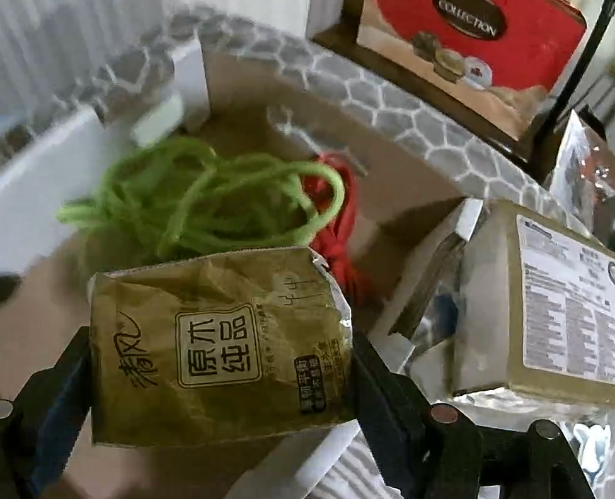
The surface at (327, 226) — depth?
It's about 7.1 inches away.
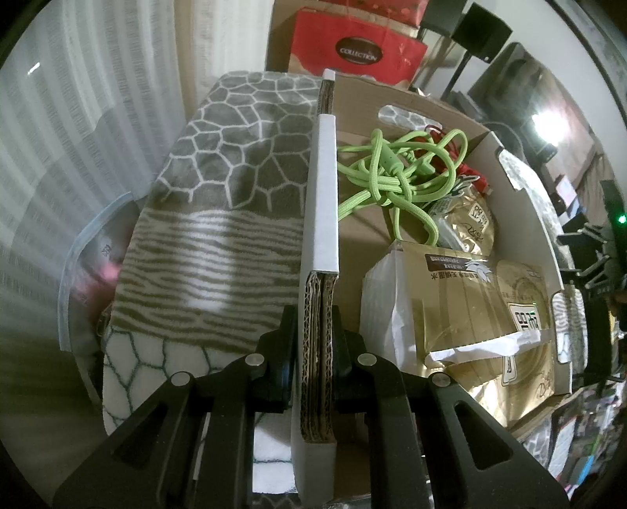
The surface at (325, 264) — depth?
It's about 3.3 inches away.
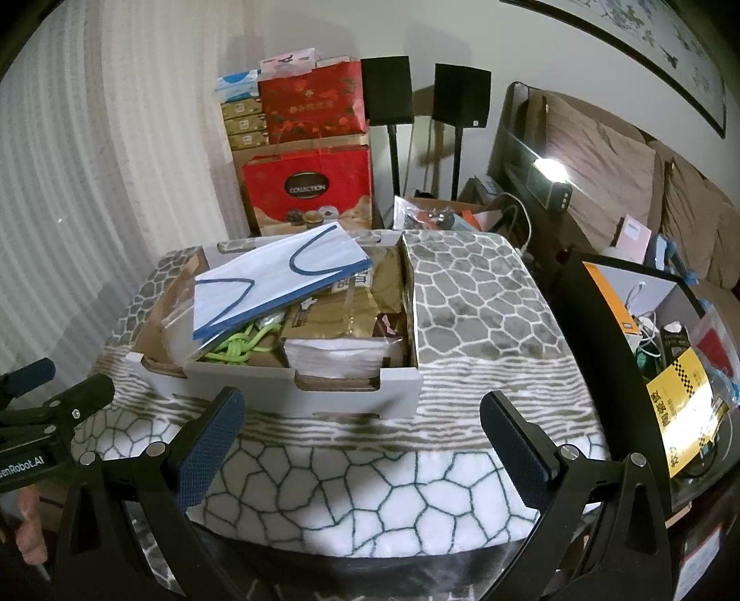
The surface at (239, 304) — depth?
It's about 9.2 inches away.
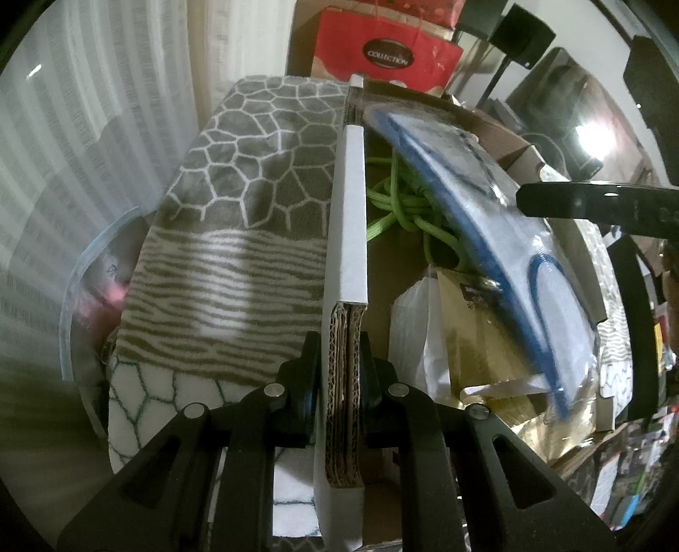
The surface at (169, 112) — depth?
It's about 10.0 inches away.
